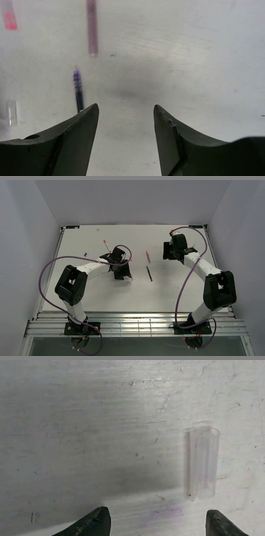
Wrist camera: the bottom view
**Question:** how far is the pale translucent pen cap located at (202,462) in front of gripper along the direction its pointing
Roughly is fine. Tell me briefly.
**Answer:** 0.03 meters in the pointing direction.

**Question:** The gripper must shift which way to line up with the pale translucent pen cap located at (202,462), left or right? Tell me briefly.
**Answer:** Hmm, right.

